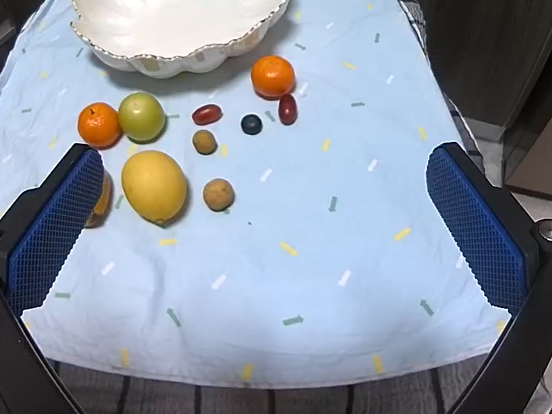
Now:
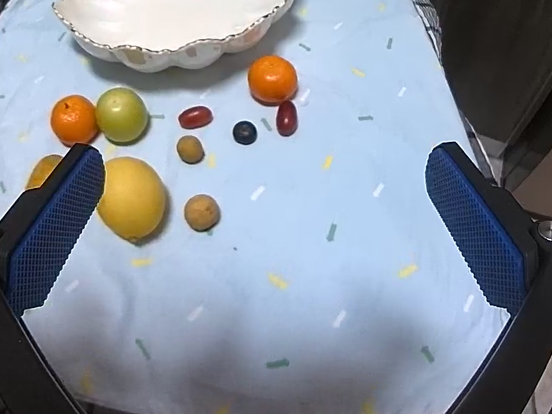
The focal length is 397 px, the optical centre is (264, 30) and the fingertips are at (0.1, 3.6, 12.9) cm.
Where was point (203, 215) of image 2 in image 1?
[220, 195]
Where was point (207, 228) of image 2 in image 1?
[224, 207]
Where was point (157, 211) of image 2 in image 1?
[180, 196]
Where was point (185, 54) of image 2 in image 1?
[194, 59]
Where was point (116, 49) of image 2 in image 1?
[133, 58]
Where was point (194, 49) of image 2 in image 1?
[202, 54]
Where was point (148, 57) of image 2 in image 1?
[162, 64]
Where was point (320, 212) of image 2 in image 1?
[322, 188]
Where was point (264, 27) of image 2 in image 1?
[262, 30]
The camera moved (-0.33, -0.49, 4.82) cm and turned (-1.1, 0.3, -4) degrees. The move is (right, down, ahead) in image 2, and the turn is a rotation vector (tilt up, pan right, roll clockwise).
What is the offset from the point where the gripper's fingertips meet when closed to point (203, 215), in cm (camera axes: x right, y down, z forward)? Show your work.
In image 1: (220, 195)
Lens distortion: too large to triangulate
Depth by eye: about 26.1 cm
Right of the camera: about -4.4 cm
Down from the camera: about 13.4 cm
Offset = (right, down, depth) - fingertips = (-4.4, 13.4, 26.1) - (0.1, 3.6, 12.9) = (-4.5, 9.8, 13.2) cm
Between the fingers? no
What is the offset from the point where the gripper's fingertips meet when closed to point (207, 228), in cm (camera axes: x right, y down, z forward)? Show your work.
In image 1: (224, 207)
Lens distortion: too large to triangulate
Depth by eye: about 26.3 cm
Right of the camera: about -4.1 cm
Down from the camera: about 14.5 cm
Offset = (right, down, depth) - fingertips = (-4.1, 14.5, 26.3) - (0.1, 3.6, 12.9) = (-4.2, 10.9, 13.4) cm
Between the fingers? no
